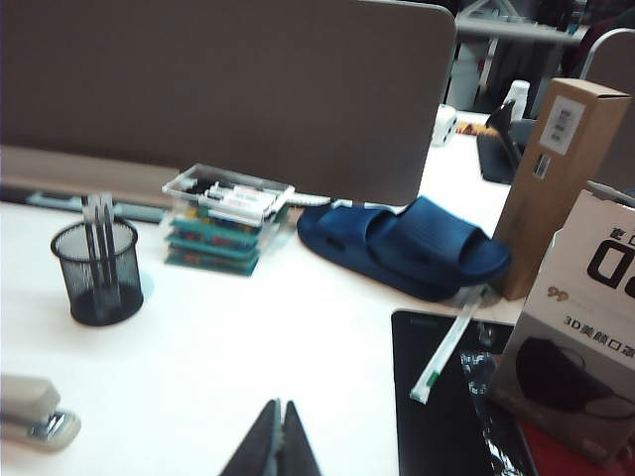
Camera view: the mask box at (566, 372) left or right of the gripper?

right

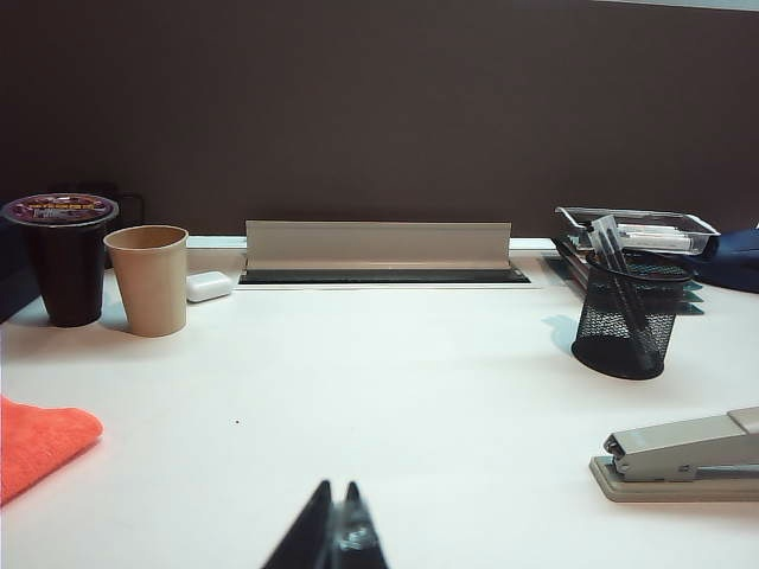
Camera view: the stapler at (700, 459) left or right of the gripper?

right

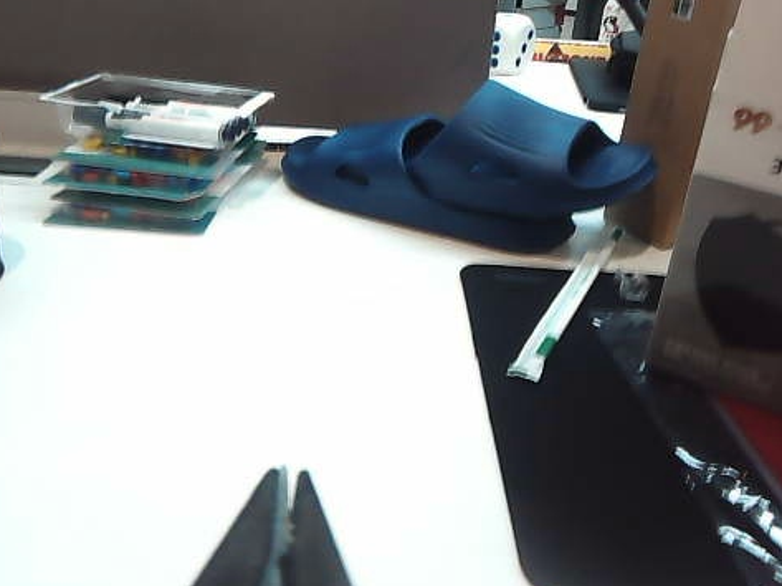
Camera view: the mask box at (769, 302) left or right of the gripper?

right

